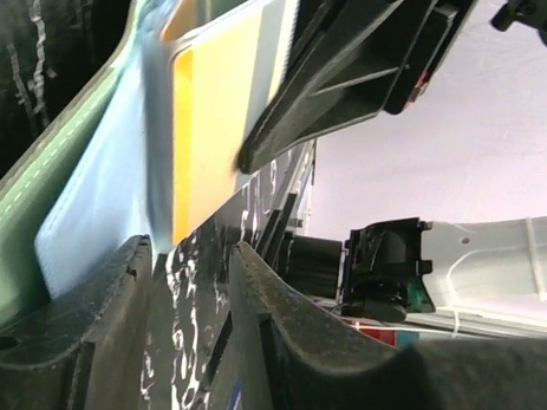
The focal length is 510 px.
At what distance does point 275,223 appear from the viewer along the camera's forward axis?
0.522 meters

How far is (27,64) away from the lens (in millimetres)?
107

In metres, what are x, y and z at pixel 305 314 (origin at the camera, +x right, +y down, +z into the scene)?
(0.005, 0.019, 0.091)

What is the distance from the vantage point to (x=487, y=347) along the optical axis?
3.6 cm

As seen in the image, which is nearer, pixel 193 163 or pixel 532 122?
pixel 193 163

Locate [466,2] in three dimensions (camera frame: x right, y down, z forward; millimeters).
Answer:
(76, -81, 213)

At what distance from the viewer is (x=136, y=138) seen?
13.2 cm

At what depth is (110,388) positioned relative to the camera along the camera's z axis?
0.087 metres

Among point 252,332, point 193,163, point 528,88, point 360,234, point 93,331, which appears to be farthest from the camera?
point 528,88

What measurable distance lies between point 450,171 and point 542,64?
17.4cm

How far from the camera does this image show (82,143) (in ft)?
0.353

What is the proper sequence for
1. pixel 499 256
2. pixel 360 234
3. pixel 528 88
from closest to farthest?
pixel 499 256, pixel 360 234, pixel 528 88

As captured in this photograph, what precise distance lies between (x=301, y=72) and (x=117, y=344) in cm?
12.8

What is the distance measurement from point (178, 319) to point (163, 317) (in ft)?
0.073

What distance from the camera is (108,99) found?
0.381 feet

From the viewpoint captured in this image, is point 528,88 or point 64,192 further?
point 528,88

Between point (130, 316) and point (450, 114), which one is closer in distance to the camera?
point (130, 316)

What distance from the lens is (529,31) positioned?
0.647 metres

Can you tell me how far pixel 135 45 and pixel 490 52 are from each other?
63.9 cm

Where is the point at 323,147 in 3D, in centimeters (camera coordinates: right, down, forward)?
(7.1, -8.7, 78.3)

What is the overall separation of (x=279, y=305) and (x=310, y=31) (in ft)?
0.414

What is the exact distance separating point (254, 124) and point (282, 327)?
115 mm

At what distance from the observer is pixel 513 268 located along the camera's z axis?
45.0 centimetres
